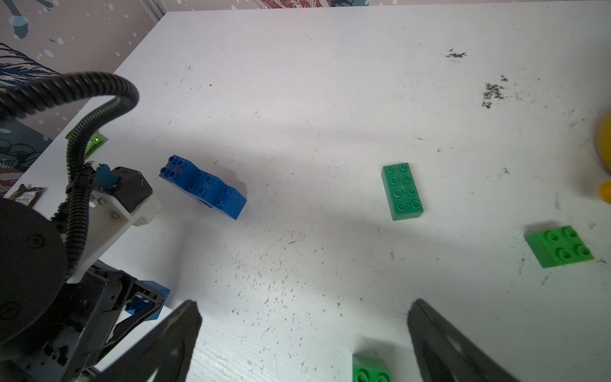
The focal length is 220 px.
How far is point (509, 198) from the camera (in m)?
0.252
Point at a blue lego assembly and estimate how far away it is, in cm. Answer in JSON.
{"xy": [204, 187], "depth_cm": 26.7}
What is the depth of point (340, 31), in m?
0.448
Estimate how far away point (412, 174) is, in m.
0.287
